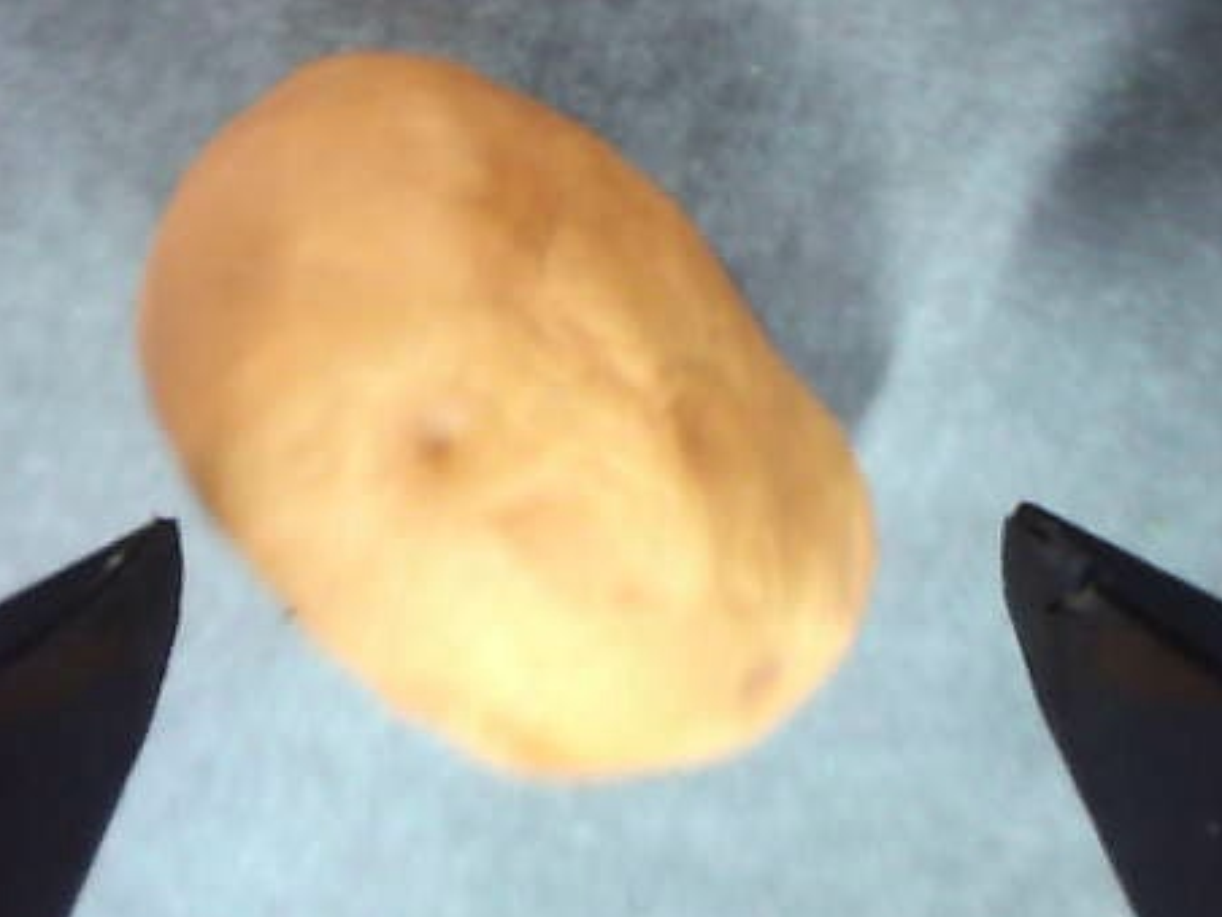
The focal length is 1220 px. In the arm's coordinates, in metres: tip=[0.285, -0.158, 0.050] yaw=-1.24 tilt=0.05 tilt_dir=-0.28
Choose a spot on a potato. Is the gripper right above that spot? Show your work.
Potato: pixel (498, 420)
Spot straight below the gripper: (598, 550)
Offset right in the image ≈ -0.009 m
Offset up in the image ≈ 0.021 m
Image right, in the arm's axes = (cos(yaw), sin(yaw)) = (cos(-1.24), sin(-1.24)) = (0.325, -0.946)
Image up, in the arm's axes = (-sin(yaw), cos(yaw)) = (0.946, 0.325)
Move = offset right · image right + offset up · image up = -0.009 · (0.325, -0.946) + 0.021 · (0.946, 0.325) = (0.017, 0.015) m
New position = tip + move = (0.285, -0.158) + (0.017, 0.015) = (0.302, -0.143) m
Length of the move = √(0.017² + 0.015²) = 0.023 m
Lined up (within 0.02 m)? 0.023 ≥ 0.02, so no
